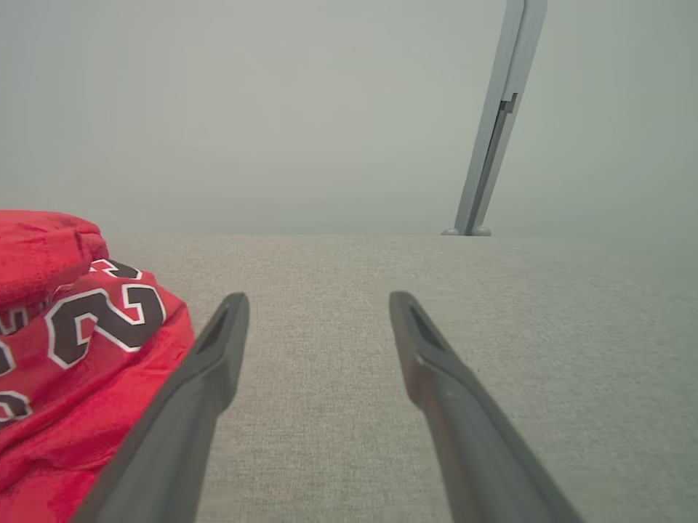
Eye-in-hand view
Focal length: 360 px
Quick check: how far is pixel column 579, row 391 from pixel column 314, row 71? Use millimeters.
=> A string stretched from pixel column 579, row 391 to pixel column 314, row 71 would measure 580mm.
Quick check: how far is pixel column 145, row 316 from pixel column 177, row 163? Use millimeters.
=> A string stretched from pixel column 145, row 316 to pixel column 177, row 163 would measure 516mm.
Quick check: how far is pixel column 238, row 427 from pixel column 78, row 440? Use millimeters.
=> A string stretched from pixel column 238, row 427 to pixel column 78, row 440 would measure 80mm.
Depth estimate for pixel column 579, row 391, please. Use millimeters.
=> The photo places pixel column 579, row 391 at a depth of 239mm.
